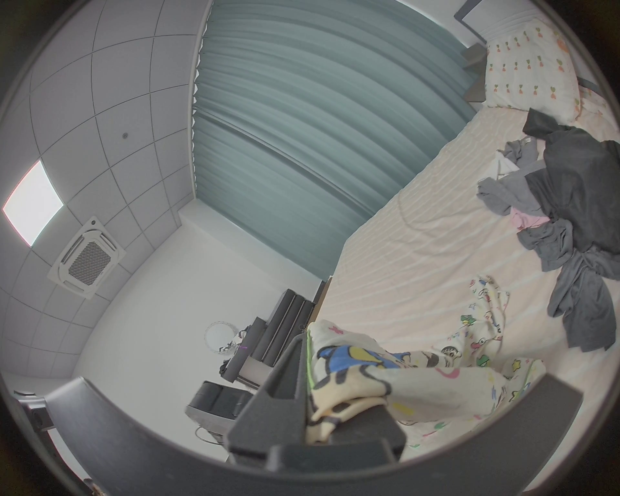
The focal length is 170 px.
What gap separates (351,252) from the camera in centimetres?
138.3

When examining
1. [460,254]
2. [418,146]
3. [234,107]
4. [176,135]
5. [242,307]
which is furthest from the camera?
[242,307]

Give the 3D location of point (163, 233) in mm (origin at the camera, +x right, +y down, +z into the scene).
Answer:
(-2601, -257, 2382)

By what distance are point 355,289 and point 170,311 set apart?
2.82 meters

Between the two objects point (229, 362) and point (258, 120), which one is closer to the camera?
point (258, 120)

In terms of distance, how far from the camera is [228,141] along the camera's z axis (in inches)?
65.42

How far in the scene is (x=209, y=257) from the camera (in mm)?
2713

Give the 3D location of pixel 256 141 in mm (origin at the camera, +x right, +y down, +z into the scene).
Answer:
(-562, -1140, 1554)

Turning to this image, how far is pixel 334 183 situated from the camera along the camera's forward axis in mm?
1608

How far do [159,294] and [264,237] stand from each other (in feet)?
6.72

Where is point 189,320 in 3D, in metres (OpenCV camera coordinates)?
(-1.873, 1.121, 2.143)

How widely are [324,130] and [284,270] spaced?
2.15 metres

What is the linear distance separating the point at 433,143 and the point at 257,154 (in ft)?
5.62

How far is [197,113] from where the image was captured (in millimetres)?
1486

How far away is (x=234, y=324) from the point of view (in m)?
2.39

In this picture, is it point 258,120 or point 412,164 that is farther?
point 258,120

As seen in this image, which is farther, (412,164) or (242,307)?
(242,307)

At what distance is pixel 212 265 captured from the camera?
2677 millimetres

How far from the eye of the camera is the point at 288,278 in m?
2.77

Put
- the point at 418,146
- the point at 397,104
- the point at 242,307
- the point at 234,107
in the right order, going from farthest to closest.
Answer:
1. the point at 242,307
2. the point at 234,107
3. the point at 418,146
4. the point at 397,104

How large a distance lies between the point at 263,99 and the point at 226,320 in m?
2.92

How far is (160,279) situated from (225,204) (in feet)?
5.57

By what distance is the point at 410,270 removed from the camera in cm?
61.0
